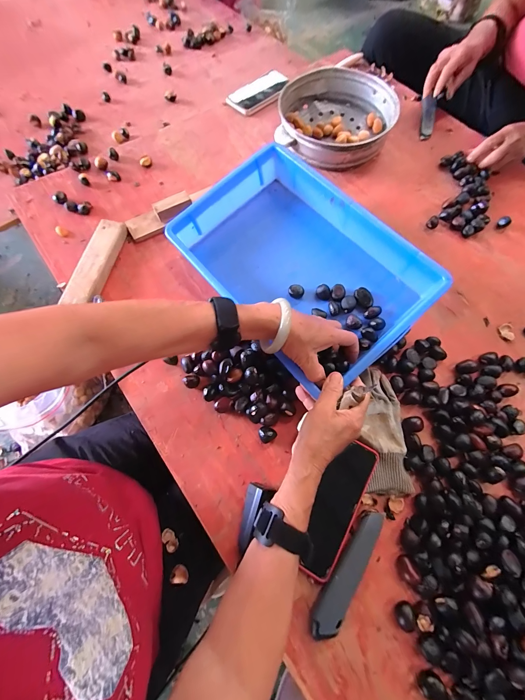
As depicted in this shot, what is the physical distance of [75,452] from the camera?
1.447ft

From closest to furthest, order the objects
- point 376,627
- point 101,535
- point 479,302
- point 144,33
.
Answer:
point 101,535 < point 376,627 < point 479,302 < point 144,33

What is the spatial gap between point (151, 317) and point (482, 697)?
521 millimetres

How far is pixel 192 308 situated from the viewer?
0.28 m

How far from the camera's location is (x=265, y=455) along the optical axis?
381 mm

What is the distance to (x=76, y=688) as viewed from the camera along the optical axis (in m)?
0.17

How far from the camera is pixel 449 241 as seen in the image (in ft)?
1.69

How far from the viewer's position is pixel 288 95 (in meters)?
0.60

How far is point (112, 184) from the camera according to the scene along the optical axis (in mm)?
563

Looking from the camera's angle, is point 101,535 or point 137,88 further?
point 137,88

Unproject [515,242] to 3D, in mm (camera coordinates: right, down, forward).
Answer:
(477, -202, 515)

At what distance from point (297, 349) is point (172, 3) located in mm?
1330

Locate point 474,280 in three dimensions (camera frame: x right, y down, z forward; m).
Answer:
(0.376, -0.123, 0.484)

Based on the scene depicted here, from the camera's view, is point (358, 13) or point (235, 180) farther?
point (358, 13)

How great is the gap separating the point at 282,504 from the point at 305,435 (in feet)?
0.25

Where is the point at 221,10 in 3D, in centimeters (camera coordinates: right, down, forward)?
(-13.9, -114.0, 91.9)

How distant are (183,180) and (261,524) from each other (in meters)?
0.63

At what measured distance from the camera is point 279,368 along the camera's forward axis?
404mm

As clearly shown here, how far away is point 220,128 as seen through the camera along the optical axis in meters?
0.63

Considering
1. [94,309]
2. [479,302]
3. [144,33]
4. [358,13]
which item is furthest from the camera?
[358,13]

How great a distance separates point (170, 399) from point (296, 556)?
25.2cm

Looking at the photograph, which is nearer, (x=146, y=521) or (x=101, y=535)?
(x=101, y=535)

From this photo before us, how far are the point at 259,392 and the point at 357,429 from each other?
0.468 ft
